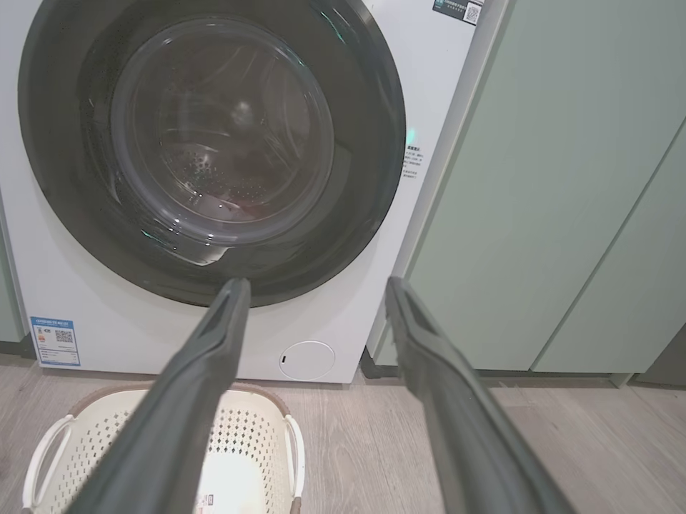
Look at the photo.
Query: What depth would a depth sensor at the camera report for the spot at 667,275?
A: 799 mm
B: 1561 mm
C: 3051 mm
Result: A
Query: What is the distance between the camera and the spot at 294,60?
A: 1334 mm
B: 2315 mm
C: 443 mm
D: 769 mm
Result: C
Query: Which sits closer to the camera, the spot at 458,255 or the spot at 240,200, in this frame?
A: the spot at 240,200
B: the spot at 458,255
Result: A
Query: Using depth, how far is the spot at 294,60 from the spot at 667,275?
A: 1309 mm
B: 924 mm
C: 653 mm
D: 1853 mm
Result: B
Query: Range to the spot at 634,238?
A: 718 mm
B: 1106 mm
C: 466 mm
Result: A
Query: checking depth order, the spot at 519,385 or the spot at 394,36 nearer the camera?
A: the spot at 519,385
B: the spot at 394,36
Result: B
Query: Using depth, how far is the spot at 394,36 from the spot at 519,385?
A: 393 mm
B: 894 mm
C: 593 mm
D: 261 mm
Result: B
